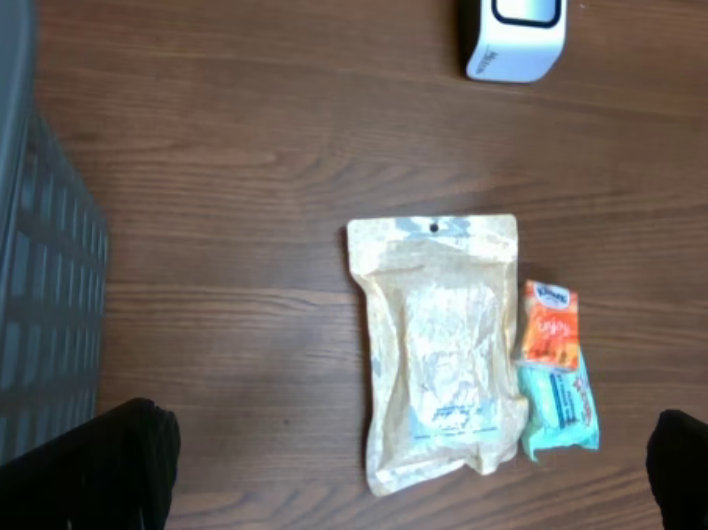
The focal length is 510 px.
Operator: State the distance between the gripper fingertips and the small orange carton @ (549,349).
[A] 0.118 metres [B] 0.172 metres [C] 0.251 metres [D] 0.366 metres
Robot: D
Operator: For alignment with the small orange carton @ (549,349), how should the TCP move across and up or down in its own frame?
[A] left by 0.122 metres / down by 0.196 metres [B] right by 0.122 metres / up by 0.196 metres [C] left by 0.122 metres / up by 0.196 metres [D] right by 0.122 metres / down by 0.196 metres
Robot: D
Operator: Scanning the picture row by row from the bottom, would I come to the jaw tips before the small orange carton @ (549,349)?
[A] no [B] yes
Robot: B
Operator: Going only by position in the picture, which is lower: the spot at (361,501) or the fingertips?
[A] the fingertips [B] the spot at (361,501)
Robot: B
